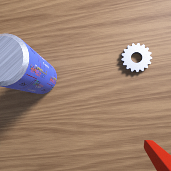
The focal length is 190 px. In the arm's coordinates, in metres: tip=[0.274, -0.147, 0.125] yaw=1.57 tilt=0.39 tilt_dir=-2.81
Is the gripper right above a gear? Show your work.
Gear: at (140, 52)
Going straight down, the gripper lands at: (87, 119)
Offset right in the picture ≈ 0.081 m
Offset up in the picture ≈ 0.102 m
Picture right, in the arm's axes = (cos(yaw), sin(yaw)) = (cos(1.57), sin(1.57)) = (0.001, 1.000)
Picture up, in the arm's axes = (-sin(yaw), cos(yaw)) = (-1.000, 0.001)
Move = offset right × picture right + offset up × picture up = 0.081 × (0.001, 1.000) + 0.102 × (-1.000, 0.001) = (-0.102, 0.081) m
Target = tip + move = (0.274, -0.147) + (-0.102, 0.081) = (0.172, -0.066) m
Length of the move = √((-0.102)² + 0.081²) = 0.130 m
Lined up (within 0.02 m)? 0.130 ≥ 0.02, so no
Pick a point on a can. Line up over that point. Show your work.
Can: at (15, 65)
Going straight down, the gripper lands at: (87, 119)
Offset right in the picture ≈ -0.061 m
Offset up in the picture ≈ 0.060 m
Picture right, in the arm's axes = (cos(yaw), sin(yaw)) = (cos(1.57), sin(1.57)) = (0.001, 1.000)
Picture up, in the arm's axes = (-sin(yaw), cos(yaw)) = (-1.000, 0.001)
Move = offset right × picture right + offset up × picture up = -0.061 × (0.001, 1.000) + 0.060 × (-1.000, 0.001) = (-0.060, -0.061) m
Target = tip + move = (0.274, -0.147) + (-0.060, -0.061) = (0.214, -0.208) m
Length of the move = √((-0.060)² + (-0.061)²) = 0.086 m
Lined up to begin with (within 0.02 m)? 0.086 ≥ 0.02, so no
